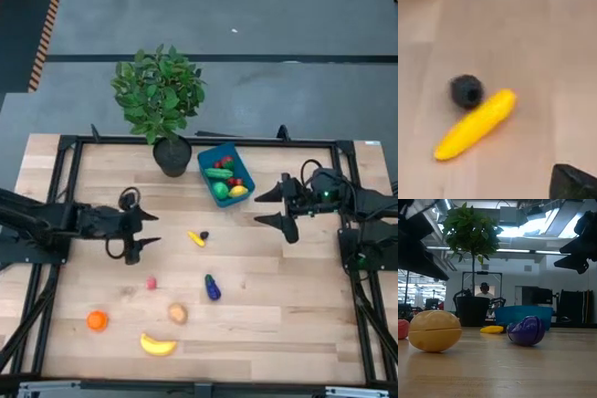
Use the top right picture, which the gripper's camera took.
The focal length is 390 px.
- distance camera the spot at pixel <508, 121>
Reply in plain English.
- In this image, the depth of the spot at pixel <508, 121> is roughly 26.4cm.
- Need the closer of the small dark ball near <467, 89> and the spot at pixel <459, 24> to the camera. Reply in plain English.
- In the comparison between the small dark ball near <467, 89> and the spot at pixel <459, 24>, the closer to the camera is the small dark ball near <467, 89>.
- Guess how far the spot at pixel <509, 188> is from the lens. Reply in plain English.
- Measured from the camera, the spot at pixel <509, 188> is 23.2cm away.
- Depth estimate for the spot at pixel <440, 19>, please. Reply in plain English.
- Seen from the camera, the spot at pixel <440, 19> lies at a depth of 33.6cm.
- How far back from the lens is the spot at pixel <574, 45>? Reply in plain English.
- The distance from the camera to the spot at pixel <574, 45> is 31.1cm.
